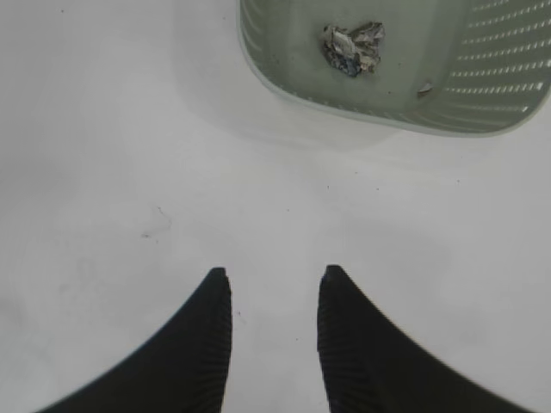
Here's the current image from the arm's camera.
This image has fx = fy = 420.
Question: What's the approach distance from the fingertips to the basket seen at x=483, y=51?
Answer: 0.16 metres

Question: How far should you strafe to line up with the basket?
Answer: 0.13 metres right

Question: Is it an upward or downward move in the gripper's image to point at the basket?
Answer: up

